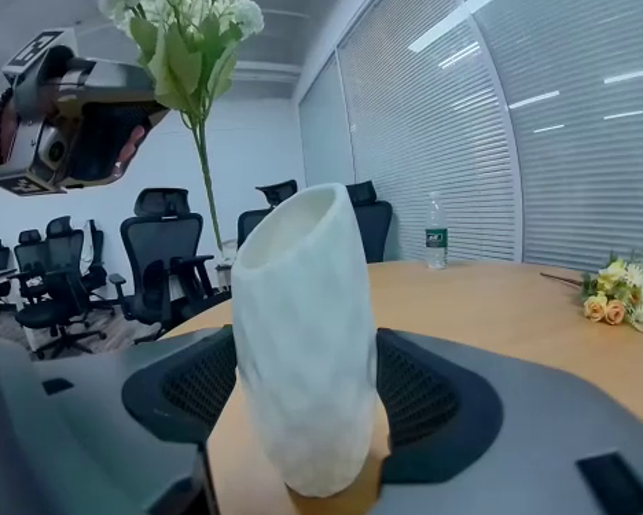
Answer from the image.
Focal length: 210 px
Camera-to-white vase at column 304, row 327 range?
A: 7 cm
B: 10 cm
A
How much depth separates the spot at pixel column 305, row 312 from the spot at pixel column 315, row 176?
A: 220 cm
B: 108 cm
A
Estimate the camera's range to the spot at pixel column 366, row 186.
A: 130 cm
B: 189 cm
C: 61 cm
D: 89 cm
A
